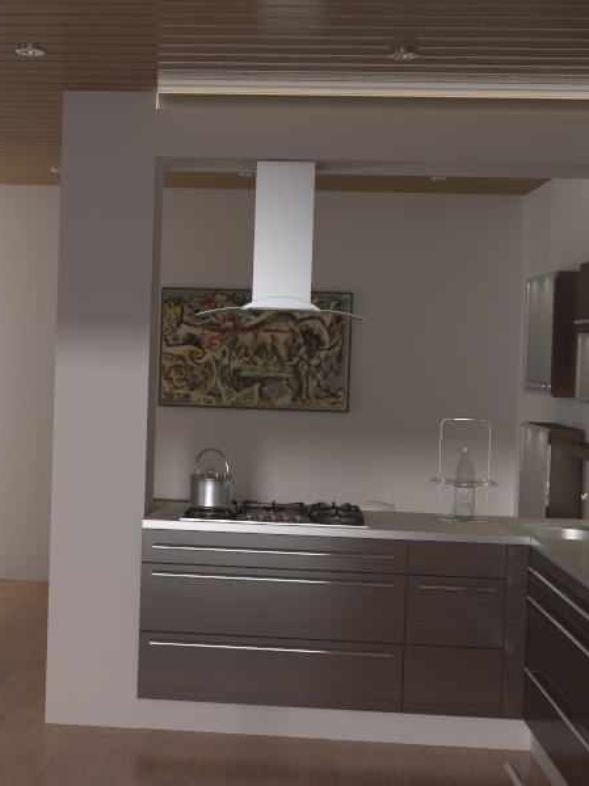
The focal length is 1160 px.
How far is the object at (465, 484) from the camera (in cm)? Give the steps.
Opposite edges: (465, 448), (463, 520)
Physical size ≈ 32.0 cm
Size in the image = √((465 − 463)² + (520 − 448)²) = 72 px
Distance from the camera = focal length × physical size / size in the image = 1160 × 32.0 / 72 = 515.6 cm
